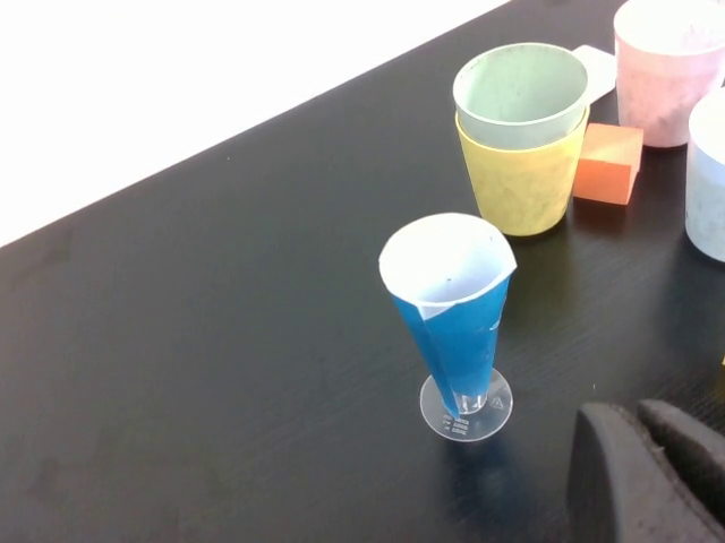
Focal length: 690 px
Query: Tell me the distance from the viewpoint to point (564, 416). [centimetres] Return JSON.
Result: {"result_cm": 39}
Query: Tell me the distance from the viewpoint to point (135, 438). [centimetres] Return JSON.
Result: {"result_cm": 43}
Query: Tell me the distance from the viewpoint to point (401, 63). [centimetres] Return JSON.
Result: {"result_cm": 66}
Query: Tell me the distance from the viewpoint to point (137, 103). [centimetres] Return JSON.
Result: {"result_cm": 57}
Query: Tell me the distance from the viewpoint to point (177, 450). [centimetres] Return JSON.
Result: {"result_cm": 42}
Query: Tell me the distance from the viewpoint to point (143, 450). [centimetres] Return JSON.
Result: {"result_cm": 42}
